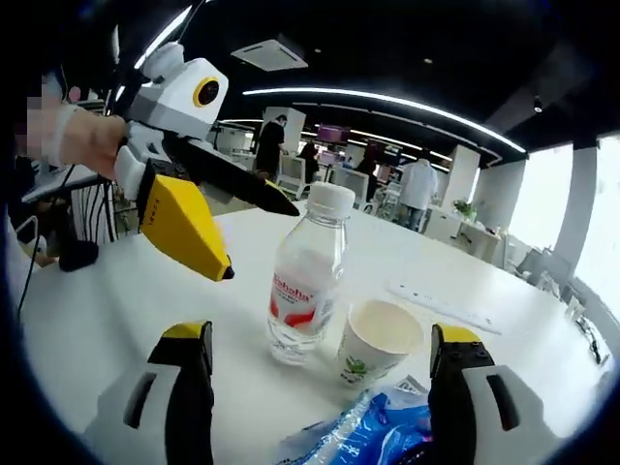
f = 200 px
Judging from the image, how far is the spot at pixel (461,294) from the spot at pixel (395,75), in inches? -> 131.1 inches
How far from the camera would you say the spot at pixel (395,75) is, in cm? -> 226.5 centimetres
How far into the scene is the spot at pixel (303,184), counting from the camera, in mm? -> 2634 millimetres
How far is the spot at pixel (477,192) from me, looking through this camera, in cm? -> 435.3 centimetres
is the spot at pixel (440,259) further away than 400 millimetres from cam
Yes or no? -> yes
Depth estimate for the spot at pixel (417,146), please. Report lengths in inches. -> 182.6 inches
